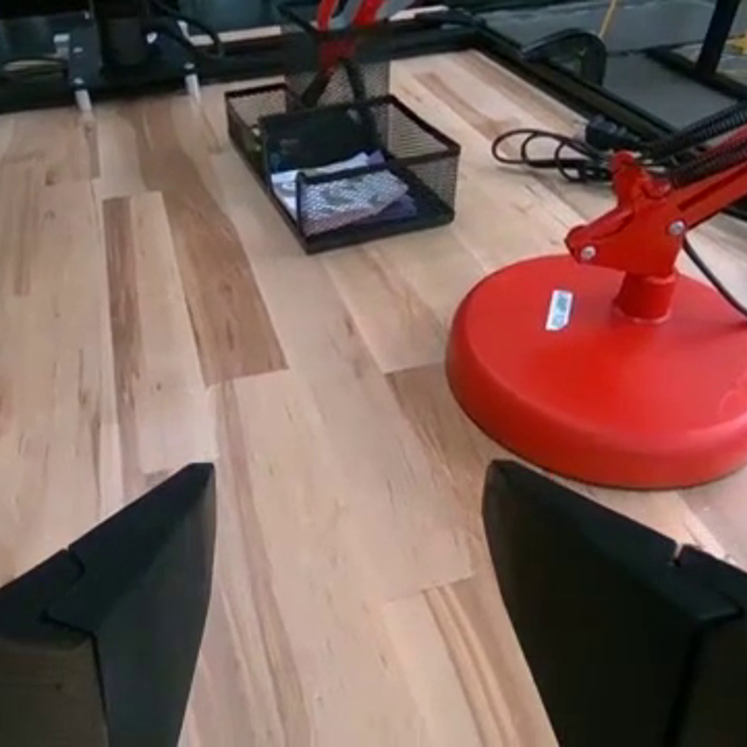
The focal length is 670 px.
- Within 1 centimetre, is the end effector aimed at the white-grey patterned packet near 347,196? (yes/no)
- No
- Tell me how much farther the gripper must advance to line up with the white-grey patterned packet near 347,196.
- The white-grey patterned packet near 347,196: 13.5 inches.
